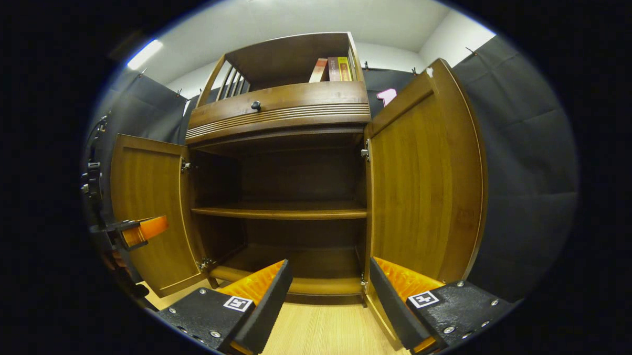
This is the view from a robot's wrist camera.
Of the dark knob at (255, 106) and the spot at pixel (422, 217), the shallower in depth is the spot at pixel (422, 217).
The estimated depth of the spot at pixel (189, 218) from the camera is 43.7 cm.
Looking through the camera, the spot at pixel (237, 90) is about 77.6 cm away.
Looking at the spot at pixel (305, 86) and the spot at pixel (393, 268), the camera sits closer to the spot at pixel (393, 268).
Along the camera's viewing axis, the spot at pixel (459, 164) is 10.5 cm out.
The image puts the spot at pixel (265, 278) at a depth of 10.3 cm.
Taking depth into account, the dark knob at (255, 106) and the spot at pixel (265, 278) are 44.0 cm apart.
